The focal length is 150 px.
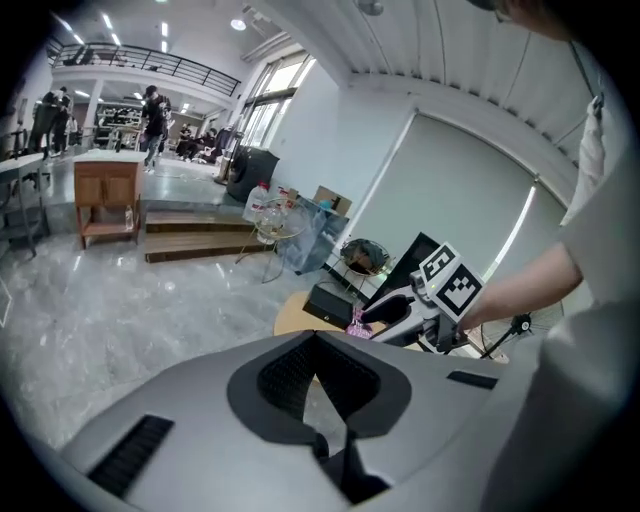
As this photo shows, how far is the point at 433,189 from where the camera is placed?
145.2 centimetres

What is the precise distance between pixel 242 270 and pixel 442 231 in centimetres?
226.2

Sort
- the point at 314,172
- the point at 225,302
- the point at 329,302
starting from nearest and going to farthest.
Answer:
the point at 329,302 < the point at 225,302 < the point at 314,172

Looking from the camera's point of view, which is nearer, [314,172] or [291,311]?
[291,311]

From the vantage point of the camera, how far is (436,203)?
1.458 metres

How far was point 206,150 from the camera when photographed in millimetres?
3703

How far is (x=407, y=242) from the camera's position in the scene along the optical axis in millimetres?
1708

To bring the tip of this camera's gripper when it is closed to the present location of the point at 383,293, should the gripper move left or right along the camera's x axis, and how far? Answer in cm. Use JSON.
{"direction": "right", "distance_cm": 45.4}

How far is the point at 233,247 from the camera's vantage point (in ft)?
4.989

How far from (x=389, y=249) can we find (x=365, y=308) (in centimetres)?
106.0

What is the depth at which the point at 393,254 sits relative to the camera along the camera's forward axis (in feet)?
5.952

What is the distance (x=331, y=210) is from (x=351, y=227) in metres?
0.394

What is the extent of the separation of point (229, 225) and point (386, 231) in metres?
1.968

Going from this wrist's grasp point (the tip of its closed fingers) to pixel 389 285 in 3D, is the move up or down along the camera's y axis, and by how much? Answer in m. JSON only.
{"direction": "down", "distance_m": 0.139}

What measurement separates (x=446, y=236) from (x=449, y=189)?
56.0 centimetres

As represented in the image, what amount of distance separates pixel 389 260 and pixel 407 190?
0.919m

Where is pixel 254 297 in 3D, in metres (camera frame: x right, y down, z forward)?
(-0.551, 0.349, 1.235)

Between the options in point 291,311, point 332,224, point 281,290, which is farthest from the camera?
point 332,224

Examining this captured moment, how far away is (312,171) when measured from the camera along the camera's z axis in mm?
2164

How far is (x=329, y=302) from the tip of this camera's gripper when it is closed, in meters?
0.695

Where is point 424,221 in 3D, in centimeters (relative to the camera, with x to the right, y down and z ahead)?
(127.7, -43.3, 156.7)

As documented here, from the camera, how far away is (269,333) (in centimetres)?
101.9

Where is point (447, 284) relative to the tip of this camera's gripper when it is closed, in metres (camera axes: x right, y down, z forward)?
(0.153, -0.020, 0.042)

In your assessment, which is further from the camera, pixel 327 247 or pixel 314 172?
pixel 314 172

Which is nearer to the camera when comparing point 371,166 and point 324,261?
point 371,166

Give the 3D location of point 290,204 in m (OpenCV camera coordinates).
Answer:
(-0.330, -0.641, 1.749)

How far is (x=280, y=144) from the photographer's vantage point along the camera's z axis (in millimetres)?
2510
